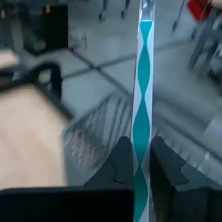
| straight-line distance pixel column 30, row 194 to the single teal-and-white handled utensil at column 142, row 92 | 3.0 inches |
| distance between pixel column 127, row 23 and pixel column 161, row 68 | 60.1 inches |
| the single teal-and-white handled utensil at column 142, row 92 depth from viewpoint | 4.0 inches |
